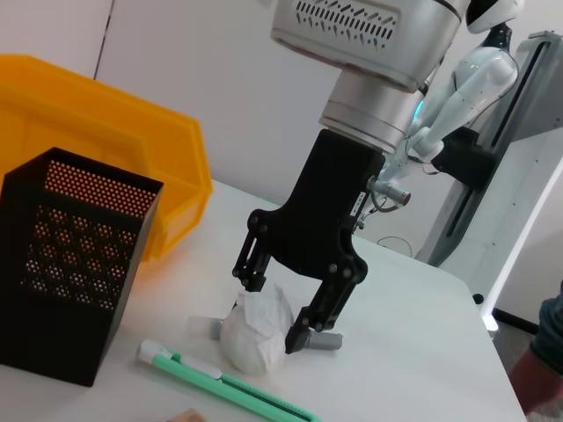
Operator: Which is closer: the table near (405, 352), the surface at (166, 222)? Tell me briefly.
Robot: That's the surface at (166, 222).
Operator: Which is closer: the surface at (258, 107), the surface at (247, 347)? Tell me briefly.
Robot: That's the surface at (247, 347).
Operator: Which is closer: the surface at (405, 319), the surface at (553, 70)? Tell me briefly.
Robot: That's the surface at (405, 319).
